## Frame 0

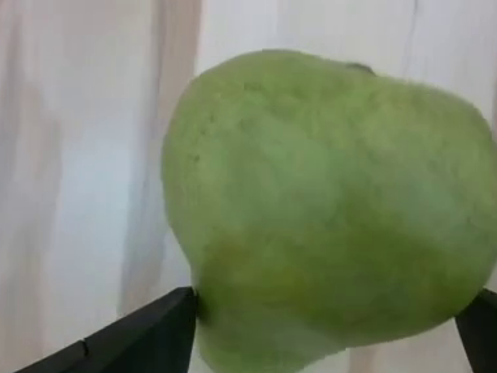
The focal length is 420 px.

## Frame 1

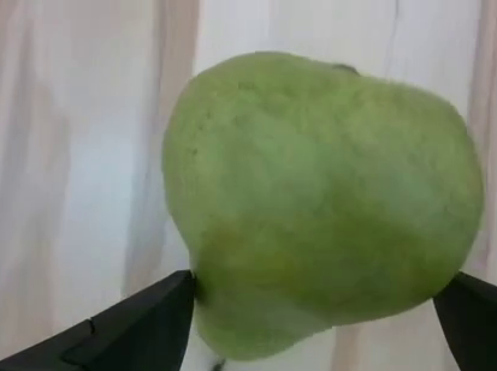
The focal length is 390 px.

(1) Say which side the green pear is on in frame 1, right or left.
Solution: right
